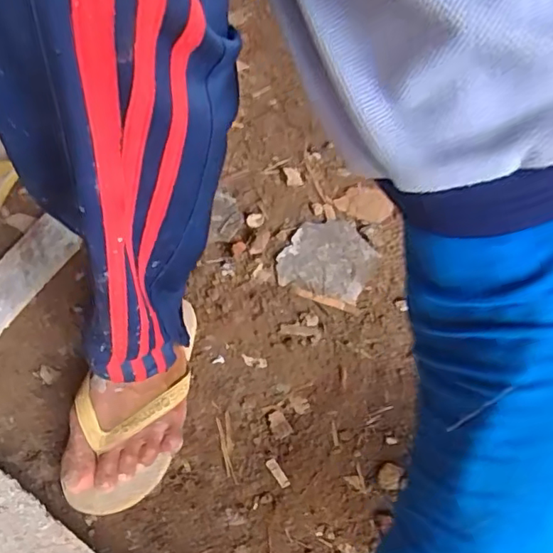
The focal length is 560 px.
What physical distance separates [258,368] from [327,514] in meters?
0.17

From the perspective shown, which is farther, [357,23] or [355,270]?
[355,270]

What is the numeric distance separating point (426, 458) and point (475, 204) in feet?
0.36

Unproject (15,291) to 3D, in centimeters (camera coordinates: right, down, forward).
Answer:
(-28.3, 1.7, 57.5)

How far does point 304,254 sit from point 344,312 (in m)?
0.09

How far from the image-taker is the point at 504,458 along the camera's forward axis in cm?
23.2

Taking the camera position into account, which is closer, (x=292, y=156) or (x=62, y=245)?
(x=62, y=245)

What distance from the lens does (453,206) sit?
22.0 centimetres

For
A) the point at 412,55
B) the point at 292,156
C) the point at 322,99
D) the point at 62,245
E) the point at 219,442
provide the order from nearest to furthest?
the point at 412,55
the point at 322,99
the point at 219,442
the point at 62,245
the point at 292,156

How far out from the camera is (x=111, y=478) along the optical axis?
466 mm

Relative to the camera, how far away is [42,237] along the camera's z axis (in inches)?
24.45

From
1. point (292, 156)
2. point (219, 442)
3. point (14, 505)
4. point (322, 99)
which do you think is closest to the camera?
point (322, 99)

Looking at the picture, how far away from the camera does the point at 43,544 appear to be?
410mm

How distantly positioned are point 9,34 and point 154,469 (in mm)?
408

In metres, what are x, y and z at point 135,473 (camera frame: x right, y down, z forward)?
(-0.131, 0.184, 0.479)

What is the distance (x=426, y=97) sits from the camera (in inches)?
8.61

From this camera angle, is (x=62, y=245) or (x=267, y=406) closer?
(x=267, y=406)

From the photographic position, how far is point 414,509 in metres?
0.25

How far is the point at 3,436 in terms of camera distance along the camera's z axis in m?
0.49

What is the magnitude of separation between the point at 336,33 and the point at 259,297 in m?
0.43

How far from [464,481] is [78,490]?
35.3 cm

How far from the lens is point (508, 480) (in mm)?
231

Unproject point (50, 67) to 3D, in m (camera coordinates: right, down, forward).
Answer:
(-0.070, -0.061, 0.178)
